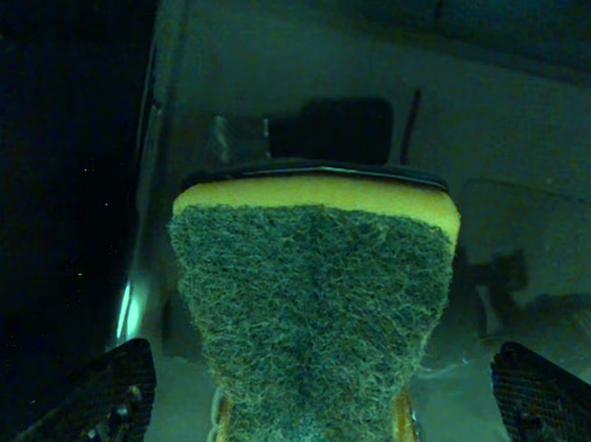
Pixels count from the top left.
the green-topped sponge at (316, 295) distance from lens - 0.078 m
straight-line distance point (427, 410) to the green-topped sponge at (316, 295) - 0.058 m
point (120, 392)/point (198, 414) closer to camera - Point (120, 392)
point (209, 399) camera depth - 0.110 m
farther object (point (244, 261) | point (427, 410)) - Point (427, 410)
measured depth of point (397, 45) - 0.090 m
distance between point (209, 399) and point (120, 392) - 0.033 m
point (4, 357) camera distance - 0.071 m
